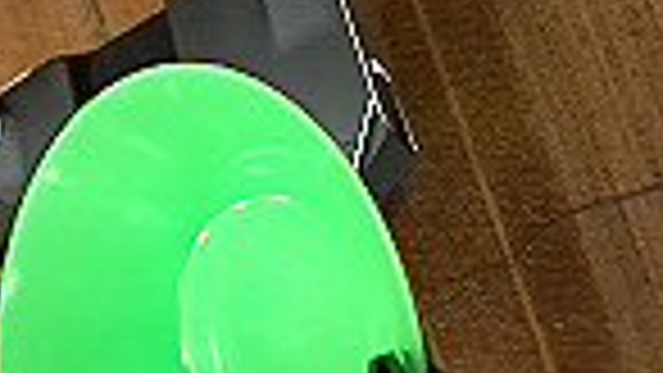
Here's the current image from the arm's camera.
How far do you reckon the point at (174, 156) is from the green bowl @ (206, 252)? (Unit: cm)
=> 4.5
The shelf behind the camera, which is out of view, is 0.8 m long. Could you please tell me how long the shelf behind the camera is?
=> It is 0.8 m long.
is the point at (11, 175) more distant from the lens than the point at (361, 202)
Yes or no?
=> Yes
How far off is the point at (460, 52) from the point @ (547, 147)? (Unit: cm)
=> 20.7
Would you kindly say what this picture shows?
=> It shows a close, slightly blurry view of a shiny green bowl in front of a dark grey angular object, with a brown wood-like surface around them.
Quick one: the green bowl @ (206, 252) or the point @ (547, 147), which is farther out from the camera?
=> point @ (547, 147)
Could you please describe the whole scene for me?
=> A glossy bright green bowl fills much of the lower left of the view, cut off by the bottom edge. Behind it is a dark grey angular object with some bright white edges. The surface around them is brown and looks like wood, with a thin dark line running across it on the right.
